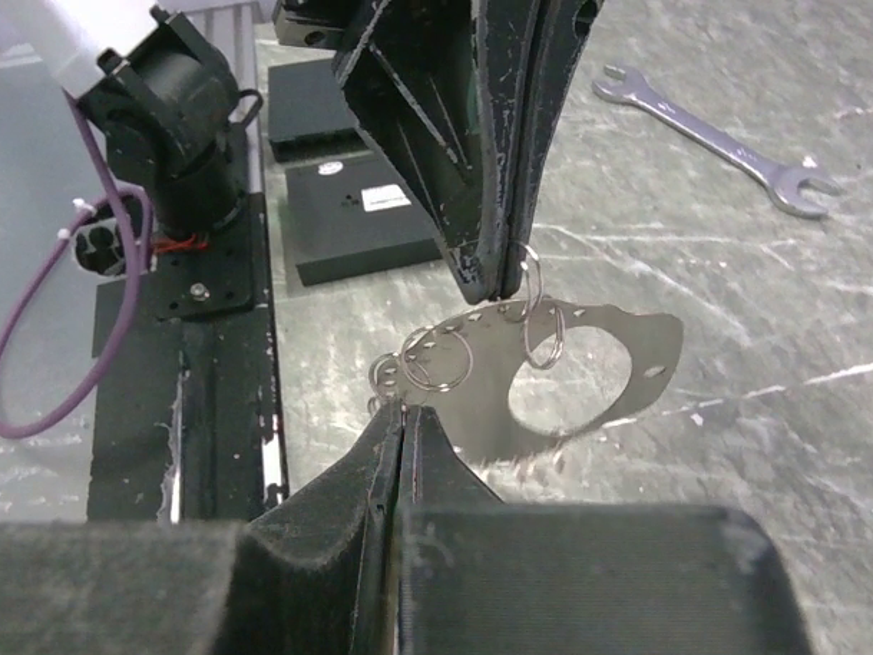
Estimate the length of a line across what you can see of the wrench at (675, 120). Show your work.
True size ≈ 19.0 cm
Endpoints: (603, 80), (800, 189)
Size in pixels = √((800 − 603)² + (189 − 80)²) = 225 px
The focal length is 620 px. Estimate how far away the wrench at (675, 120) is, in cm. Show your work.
Distance = focal length × true size ÷ size in pixels = 620 × 19.0 ÷ 225 = 52.4 cm
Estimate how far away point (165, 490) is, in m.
0.374
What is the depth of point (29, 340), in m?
0.439
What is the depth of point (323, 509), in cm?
8.4
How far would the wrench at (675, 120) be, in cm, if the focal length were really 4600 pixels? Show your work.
Distance = focal length × true size ÷ size in pixels = 4600 × 19.0 ÷ 225 = 388.4 cm
